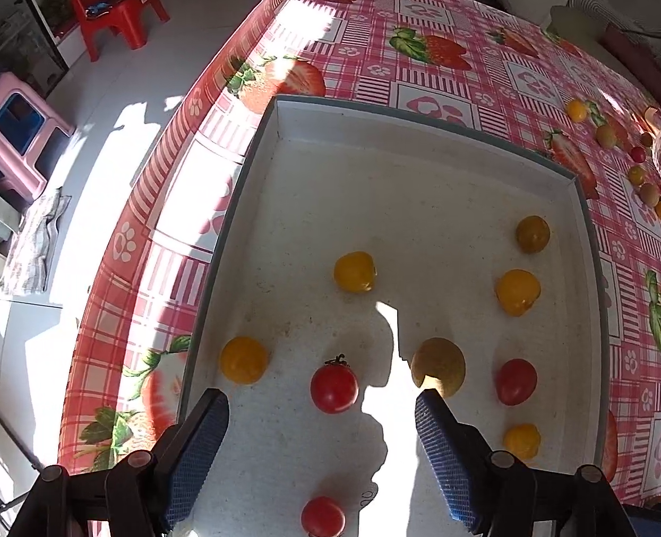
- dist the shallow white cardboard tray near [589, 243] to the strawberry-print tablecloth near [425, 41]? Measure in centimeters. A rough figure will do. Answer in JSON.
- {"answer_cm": 26}
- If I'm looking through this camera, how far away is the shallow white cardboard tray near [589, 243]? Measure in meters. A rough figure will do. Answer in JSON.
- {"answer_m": 0.16}
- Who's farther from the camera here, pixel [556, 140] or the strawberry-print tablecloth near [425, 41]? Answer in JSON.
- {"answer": "strawberry-print tablecloth near [425, 41]"}
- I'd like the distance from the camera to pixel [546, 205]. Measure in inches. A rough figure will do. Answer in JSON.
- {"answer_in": 8}
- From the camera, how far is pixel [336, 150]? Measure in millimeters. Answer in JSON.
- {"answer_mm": 201}
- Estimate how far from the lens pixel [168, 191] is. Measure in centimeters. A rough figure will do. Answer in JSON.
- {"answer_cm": 15}
